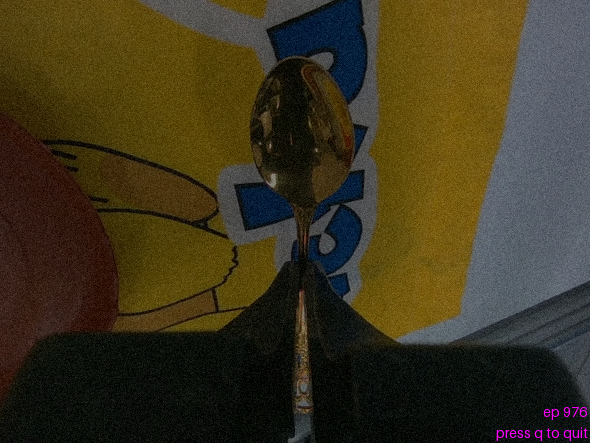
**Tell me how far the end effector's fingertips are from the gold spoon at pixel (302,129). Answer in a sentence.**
The fingertips are 6 centimetres from the gold spoon at pixel (302,129).

